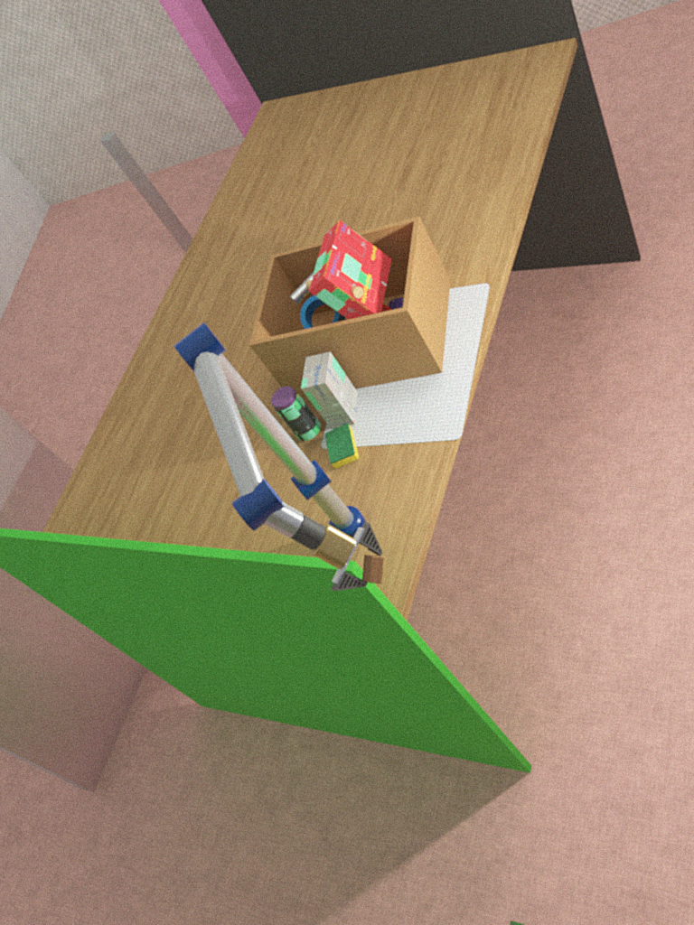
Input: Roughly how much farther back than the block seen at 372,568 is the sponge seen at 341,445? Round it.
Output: 0.6 m
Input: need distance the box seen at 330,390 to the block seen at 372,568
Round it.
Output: 0.7 m
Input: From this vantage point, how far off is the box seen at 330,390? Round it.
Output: 2.2 m
